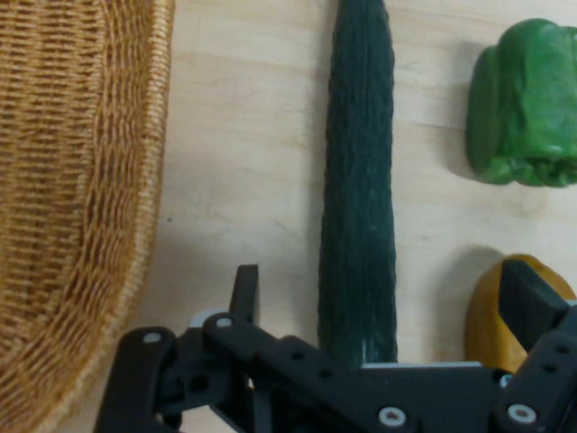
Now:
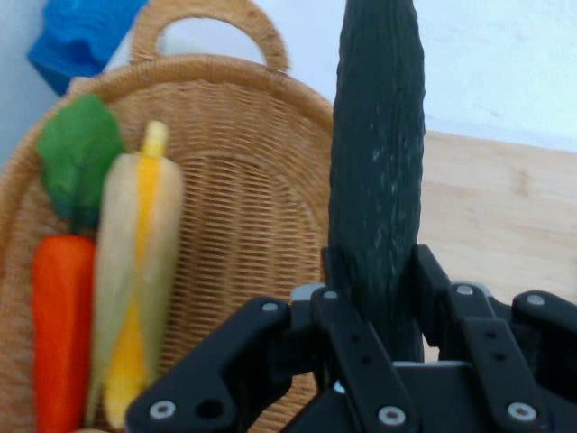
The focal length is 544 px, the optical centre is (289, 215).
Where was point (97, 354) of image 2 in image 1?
out of view
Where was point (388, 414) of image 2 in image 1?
on the gripper
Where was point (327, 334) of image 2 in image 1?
on the gripper
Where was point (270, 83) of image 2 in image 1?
out of view
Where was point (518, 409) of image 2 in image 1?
on the gripper
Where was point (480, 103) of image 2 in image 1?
out of view
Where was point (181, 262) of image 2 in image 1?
out of view
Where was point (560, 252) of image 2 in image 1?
[427, 32]
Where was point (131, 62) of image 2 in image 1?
out of view
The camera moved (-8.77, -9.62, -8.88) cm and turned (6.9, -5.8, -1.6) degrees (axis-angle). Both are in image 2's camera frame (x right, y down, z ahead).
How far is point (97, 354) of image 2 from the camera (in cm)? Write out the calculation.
Same point in image 1: out of view, so can't triangulate
Depth by eye ≈ 36.9 cm
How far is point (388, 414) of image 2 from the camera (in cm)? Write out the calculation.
Same point in image 1: it moves with the camera, so can't triangulate
Depth by eye ≈ 9.4 cm
